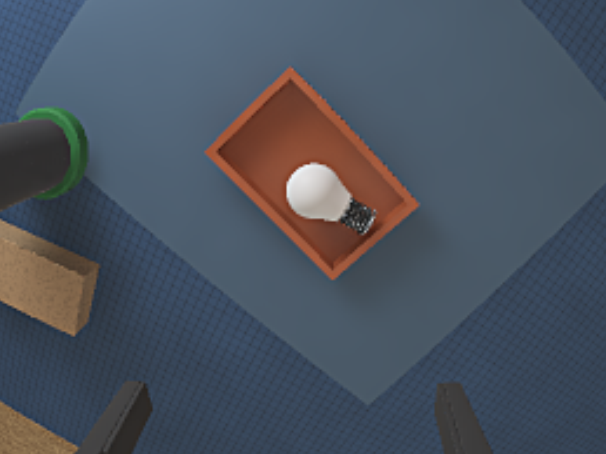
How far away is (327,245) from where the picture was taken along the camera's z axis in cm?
45.5

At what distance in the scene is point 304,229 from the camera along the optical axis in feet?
1.49

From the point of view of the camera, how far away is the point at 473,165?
0.43m

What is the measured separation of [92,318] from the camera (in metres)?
0.50

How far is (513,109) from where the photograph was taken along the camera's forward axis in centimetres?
41.2

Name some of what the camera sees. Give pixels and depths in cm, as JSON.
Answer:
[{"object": "bulb", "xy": [327, 198], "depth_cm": 40.0}, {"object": "tray", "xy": [308, 139], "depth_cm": 43.2}, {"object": "box", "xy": [34, 276], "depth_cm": 45.3}]

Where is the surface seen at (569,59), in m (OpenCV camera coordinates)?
(0.239, -0.165, 0.394)

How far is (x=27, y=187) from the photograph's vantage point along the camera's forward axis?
14.53 inches

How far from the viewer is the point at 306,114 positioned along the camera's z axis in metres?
0.43

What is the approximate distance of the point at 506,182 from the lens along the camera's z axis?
0.43 metres

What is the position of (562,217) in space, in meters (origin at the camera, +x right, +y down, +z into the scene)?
(0.250, -0.016, 0.432)

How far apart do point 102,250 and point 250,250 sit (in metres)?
0.16
